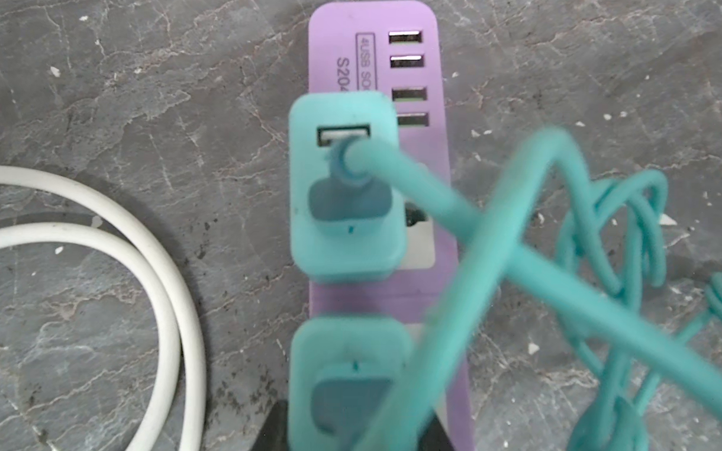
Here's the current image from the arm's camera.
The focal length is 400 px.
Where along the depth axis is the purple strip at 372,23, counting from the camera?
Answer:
141 mm
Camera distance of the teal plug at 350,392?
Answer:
79 mm
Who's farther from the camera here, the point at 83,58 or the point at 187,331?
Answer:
the point at 83,58
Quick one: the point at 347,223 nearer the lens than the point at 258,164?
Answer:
yes
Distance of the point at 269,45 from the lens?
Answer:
176 mm
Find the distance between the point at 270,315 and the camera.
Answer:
157 mm
